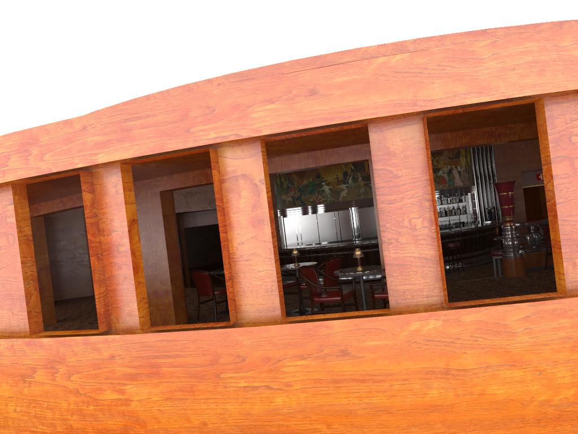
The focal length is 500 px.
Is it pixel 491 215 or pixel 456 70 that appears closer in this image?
pixel 456 70

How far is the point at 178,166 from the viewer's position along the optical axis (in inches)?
252

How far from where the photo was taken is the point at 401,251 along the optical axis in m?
3.90

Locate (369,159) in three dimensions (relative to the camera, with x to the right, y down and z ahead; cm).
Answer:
(102, -82, 635)

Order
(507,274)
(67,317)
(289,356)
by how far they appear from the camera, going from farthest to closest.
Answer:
(67,317) → (507,274) → (289,356)

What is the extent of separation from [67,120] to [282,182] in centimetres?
1159

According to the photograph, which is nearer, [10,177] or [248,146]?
[248,146]

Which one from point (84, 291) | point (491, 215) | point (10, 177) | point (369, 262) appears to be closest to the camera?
point (10, 177)

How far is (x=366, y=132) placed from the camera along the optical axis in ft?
17.9

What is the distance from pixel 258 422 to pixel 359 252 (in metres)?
2.57

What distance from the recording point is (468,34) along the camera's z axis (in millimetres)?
6299

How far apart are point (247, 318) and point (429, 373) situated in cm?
149

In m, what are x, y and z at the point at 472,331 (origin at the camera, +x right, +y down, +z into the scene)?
(1.33, 0.78, 3.63)

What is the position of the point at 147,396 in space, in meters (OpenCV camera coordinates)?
(-1.19, 1.45, 4.19)

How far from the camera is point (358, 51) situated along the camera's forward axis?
21.1ft

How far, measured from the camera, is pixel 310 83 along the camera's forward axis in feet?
12.4

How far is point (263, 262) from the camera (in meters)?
4.11

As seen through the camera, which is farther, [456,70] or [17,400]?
[17,400]

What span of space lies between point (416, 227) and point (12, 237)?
389 centimetres

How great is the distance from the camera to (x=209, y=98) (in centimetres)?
394

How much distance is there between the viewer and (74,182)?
670 centimetres

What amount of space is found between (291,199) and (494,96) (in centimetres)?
1230

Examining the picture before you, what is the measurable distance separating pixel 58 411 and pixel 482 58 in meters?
4.61
